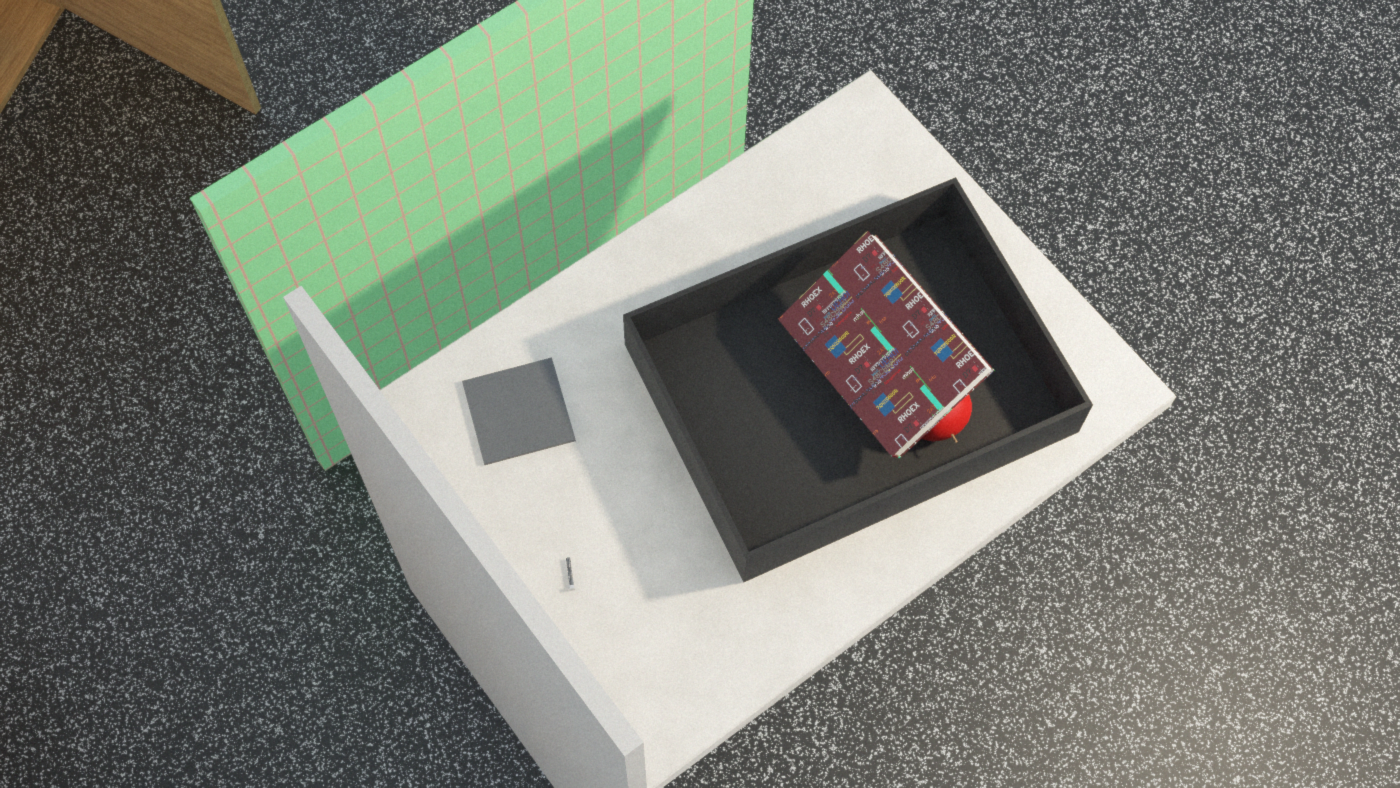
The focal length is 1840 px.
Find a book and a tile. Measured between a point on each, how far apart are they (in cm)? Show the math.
Book: at (885, 345), depth: about 190.6 cm
Tile: at (518, 411), depth: about 196.9 cm
Difference across the image: about 39.3 cm
Depth difference = 196.9 - 190.6 = 6.3 cm
Distance = sqrt(difference across the image^2 + depth difference^2) = sqrt(39.3^2 + 6.3^2) = 39.8 cm
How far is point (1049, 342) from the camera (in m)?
1.93
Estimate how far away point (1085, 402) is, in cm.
190.5
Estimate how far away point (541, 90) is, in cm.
218.7
